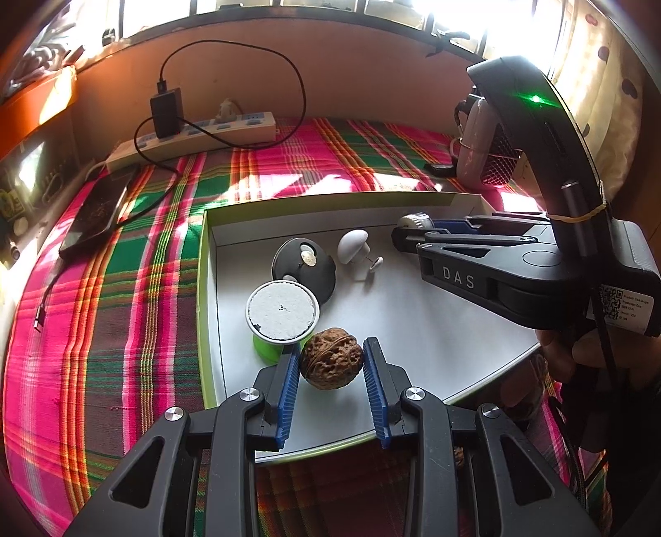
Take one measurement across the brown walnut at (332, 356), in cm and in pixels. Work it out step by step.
Physical size ~ 2.9 cm
Edge pixels: (311, 385), (350, 334)
Size in the image = sqrt((350 - 311)**2 + (385 - 334)**2) = 64 px
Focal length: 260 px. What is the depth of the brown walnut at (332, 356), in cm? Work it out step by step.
Depth = focal length * physical size / size in the image = 260 * 2.9 / 64 = 11.8 cm
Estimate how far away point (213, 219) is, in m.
0.15
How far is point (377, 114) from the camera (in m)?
0.41
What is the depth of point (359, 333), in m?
0.15
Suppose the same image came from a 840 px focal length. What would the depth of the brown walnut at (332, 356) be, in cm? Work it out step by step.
Depth = focal length * physical size / size in the image = 840 * 2.9 / 64 = 38.1 cm
